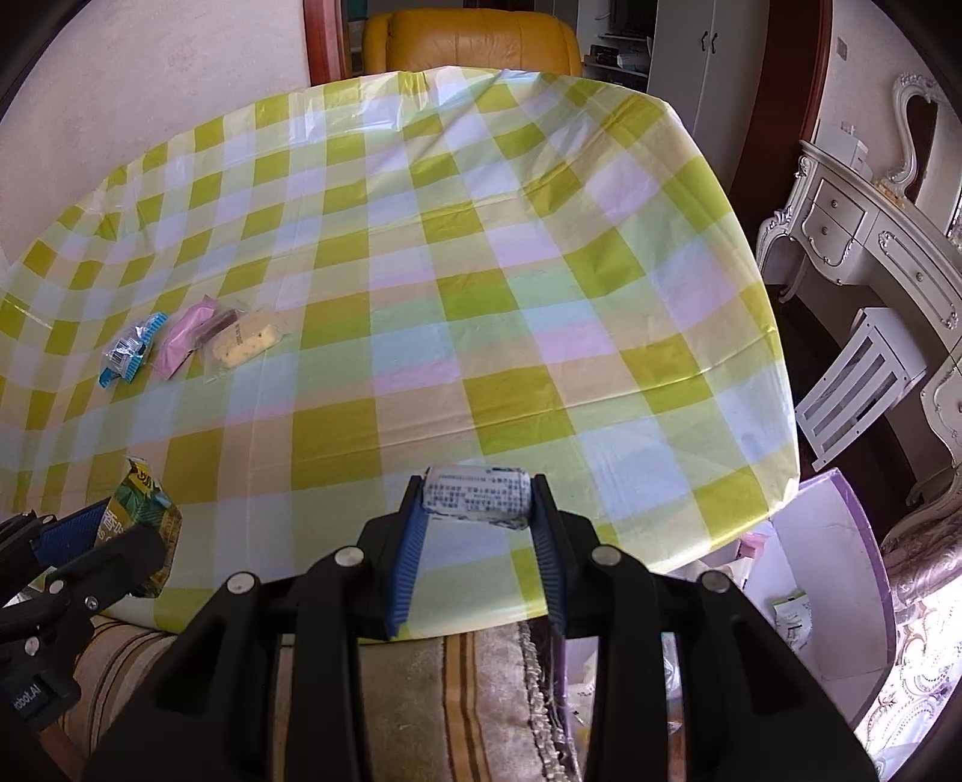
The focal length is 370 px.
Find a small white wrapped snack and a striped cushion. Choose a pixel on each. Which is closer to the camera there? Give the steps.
Small white wrapped snack: pixel (477, 495), depth: about 10.6 cm
Striped cushion: pixel (481, 691), depth: about 12.8 cm
Comparison: 10.6 < 12.8
Closer to the camera: small white wrapped snack
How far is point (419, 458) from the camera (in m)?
0.20
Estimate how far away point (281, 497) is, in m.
0.18
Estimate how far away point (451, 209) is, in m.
0.35
